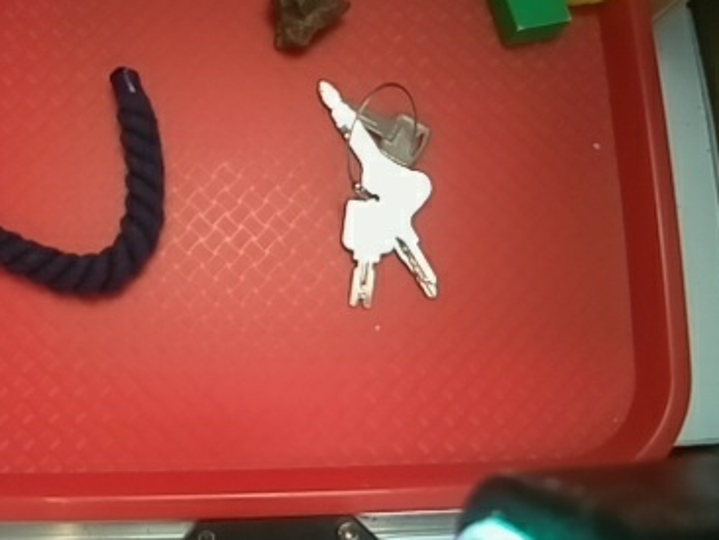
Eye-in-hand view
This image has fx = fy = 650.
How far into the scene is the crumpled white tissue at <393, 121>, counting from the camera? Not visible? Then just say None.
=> None
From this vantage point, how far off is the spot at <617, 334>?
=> Approximately 0.334 metres.
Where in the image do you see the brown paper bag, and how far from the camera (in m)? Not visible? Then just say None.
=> None
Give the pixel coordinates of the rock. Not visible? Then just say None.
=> <309, 6>
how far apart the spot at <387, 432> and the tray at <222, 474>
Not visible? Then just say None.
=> Approximately 0.078 metres.
